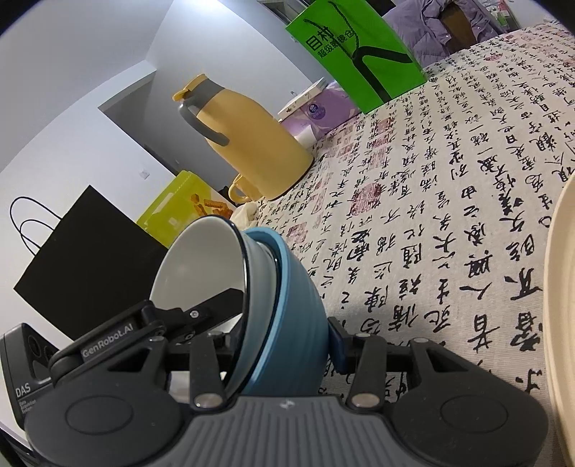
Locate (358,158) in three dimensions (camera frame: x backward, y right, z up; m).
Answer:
(-0.402, 0.113, 0.164)

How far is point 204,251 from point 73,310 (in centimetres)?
37.9

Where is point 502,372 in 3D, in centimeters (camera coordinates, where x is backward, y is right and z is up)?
(-9.9, 11.5, -6.1)

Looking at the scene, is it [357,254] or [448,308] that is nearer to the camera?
[448,308]

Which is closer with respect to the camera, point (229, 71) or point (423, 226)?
point (423, 226)

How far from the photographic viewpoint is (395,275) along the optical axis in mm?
207

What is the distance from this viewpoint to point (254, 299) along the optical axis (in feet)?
0.315

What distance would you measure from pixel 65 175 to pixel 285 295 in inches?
113.92

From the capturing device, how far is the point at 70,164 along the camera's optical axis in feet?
6.146

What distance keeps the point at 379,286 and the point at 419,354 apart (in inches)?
5.55

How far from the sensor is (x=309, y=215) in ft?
1.310

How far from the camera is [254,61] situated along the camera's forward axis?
2286mm

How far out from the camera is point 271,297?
0.103 meters

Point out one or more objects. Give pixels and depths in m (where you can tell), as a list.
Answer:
- cream plate (562, 305)
- jug (252, 144): 0.492 m

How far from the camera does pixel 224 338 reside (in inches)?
3.71

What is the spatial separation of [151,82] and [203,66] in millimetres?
963

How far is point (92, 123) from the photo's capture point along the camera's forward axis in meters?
2.058

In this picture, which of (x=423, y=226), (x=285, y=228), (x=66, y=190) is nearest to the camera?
(x=423, y=226)
